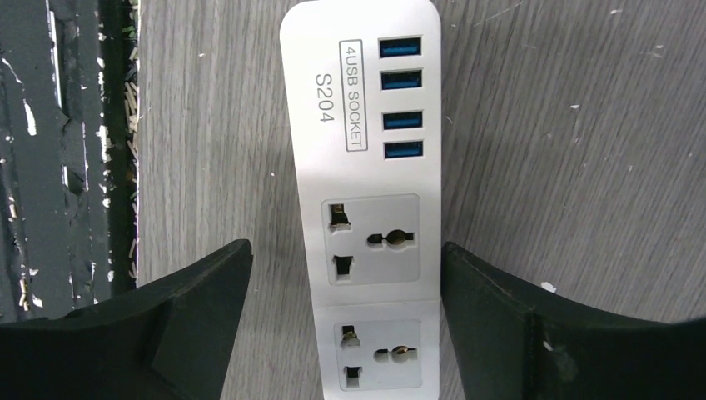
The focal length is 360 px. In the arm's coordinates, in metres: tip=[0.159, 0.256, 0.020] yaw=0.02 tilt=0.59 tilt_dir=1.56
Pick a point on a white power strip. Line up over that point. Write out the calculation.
White power strip: pixel (361, 45)
Spot straight below the gripper: (341, 248)
Gap right in the picture ≈ 0.006 m
Gap up in the picture ≈ 0.075 m
Picture right, in the arm's axes = (cos(yaw), sin(yaw)) = (cos(0.02), sin(0.02)) = (1.000, 0.020)
Picture up, in the arm's axes = (-sin(yaw), cos(yaw)) = (-0.020, 1.000)
Move = gap right × picture right + gap up × picture up = 0.006 × (1.000, 0.020) + 0.075 × (-0.020, 1.000) = (0.005, 0.075) m
Target = tip + move = (0.159, 0.256) + (0.005, 0.075) = (0.164, 0.331) m
Distance to move = √(0.005² + 0.075²) = 0.075 m
Lined up to begin with (within 0.02 m)? 0.075 ≥ 0.02, so no
